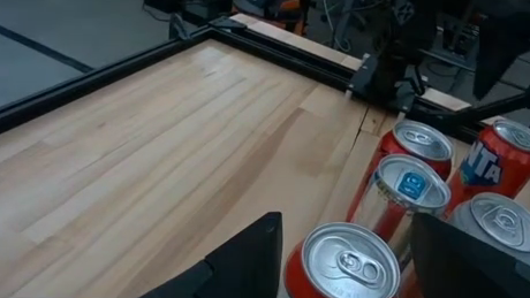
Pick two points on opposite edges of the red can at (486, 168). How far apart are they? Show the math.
Real span ≈ 6.2 cm
Edges: (467, 155), (519, 191)
Apparent span = √((519 - 467)² + (191 - 155)²) = 63 px
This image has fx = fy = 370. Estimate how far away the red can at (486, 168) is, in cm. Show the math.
Depth = focal length · real span / apparent span = 370 · 6.2 / 63 = 36.4 cm
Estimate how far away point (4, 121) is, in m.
0.426
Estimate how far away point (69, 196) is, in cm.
38.5
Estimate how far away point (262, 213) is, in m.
0.436
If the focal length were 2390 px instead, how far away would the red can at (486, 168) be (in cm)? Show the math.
Depth = focal length · real span / apparent span = 2390 · 6.2 / 63 = 235.2 cm
